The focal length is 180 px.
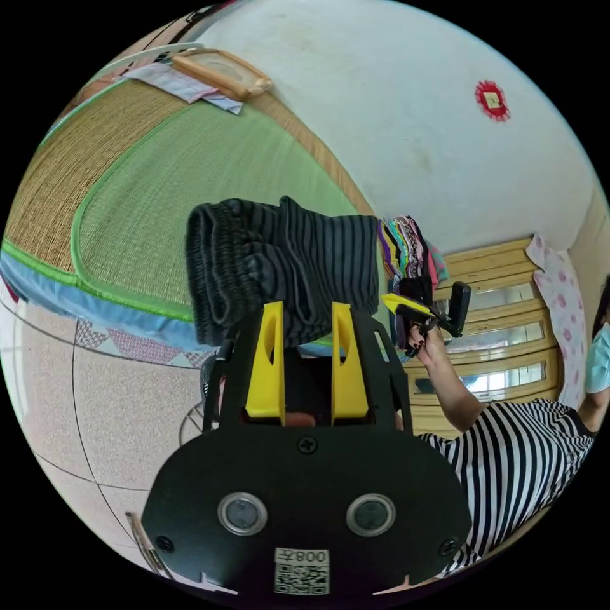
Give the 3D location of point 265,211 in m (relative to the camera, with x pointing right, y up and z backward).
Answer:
(-0.092, 0.210, -0.339)

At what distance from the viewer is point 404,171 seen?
2.672 ft

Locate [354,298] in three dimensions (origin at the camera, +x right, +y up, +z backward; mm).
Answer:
(146, 41, -552)

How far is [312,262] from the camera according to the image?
0.454m

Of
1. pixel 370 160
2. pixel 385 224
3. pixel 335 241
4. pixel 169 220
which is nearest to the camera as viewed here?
pixel 169 220

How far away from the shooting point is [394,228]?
3.624 ft

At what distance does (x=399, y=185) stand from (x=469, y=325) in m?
1.442

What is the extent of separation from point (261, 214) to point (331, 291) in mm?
277

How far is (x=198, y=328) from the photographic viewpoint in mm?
243

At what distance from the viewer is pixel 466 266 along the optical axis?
143.3cm

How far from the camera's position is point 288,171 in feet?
1.547

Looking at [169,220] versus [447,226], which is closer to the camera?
[169,220]

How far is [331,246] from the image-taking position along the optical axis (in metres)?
0.484

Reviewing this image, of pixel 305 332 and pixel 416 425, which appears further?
pixel 416 425

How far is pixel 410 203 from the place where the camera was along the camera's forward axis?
105.9 centimetres

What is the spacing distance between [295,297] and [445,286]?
1920mm

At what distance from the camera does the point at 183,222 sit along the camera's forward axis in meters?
0.260

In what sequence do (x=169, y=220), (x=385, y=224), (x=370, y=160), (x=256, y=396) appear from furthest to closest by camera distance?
(x=385, y=224)
(x=370, y=160)
(x=169, y=220)
(x=256, y=396)

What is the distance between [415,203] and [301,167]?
1.020 m

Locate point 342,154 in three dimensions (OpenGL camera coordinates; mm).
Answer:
(192, 893, -778)

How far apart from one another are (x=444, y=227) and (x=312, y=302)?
65.79 inches

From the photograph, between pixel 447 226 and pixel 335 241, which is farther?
pixel 447 226

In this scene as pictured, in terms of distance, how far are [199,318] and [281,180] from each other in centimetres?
45.7
